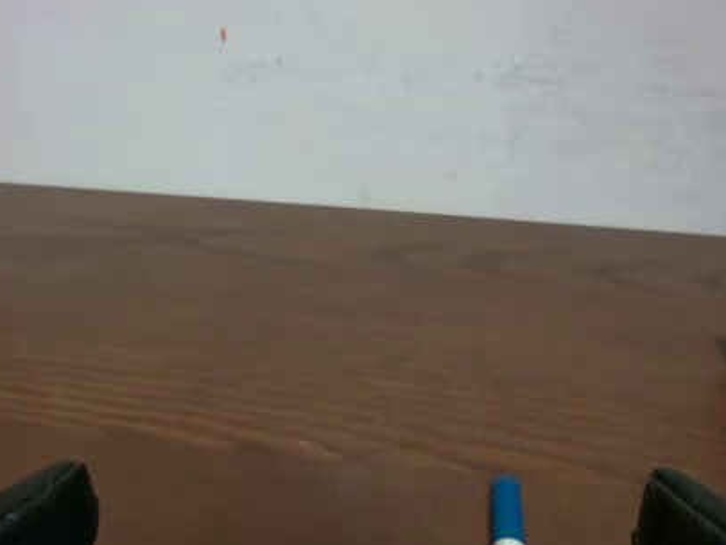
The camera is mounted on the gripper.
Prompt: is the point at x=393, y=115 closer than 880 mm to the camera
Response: Yes.

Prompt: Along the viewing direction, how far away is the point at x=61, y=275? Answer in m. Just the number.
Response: 0.491

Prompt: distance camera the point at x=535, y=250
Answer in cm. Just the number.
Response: 55.6

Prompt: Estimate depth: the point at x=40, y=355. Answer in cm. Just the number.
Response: 39.4

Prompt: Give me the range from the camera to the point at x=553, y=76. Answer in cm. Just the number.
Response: 54.5

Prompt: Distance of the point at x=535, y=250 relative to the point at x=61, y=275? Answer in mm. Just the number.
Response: 425

